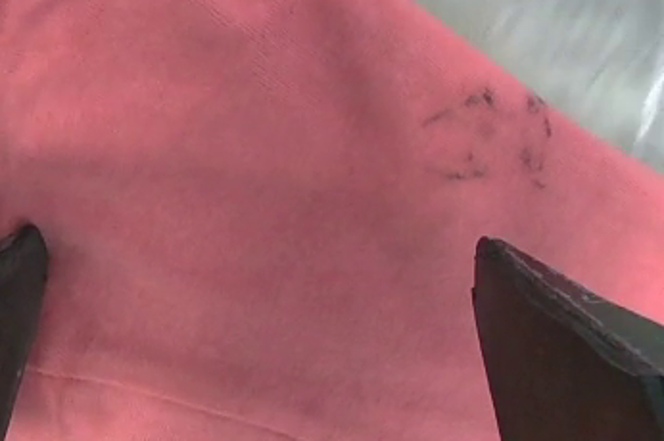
Which way should the end effector shift to line up with the red cloth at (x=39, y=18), left or right? left
Determine the axial distance between the fingertips and the red cloth. Answer in millimeters. approximately 23 mm
